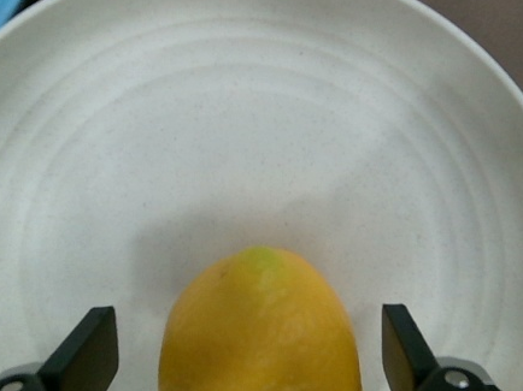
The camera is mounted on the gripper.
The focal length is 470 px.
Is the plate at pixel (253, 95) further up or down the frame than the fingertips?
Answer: up
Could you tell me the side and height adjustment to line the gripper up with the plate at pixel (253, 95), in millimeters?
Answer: 2 mm to the right; 77 mm up
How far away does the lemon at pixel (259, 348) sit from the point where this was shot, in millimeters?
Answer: 121 mm
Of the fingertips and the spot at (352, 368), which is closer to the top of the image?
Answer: the fingertips
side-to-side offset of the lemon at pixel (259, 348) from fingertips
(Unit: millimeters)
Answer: 5 mm to the right
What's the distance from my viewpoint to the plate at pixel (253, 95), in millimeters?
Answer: 155 mm
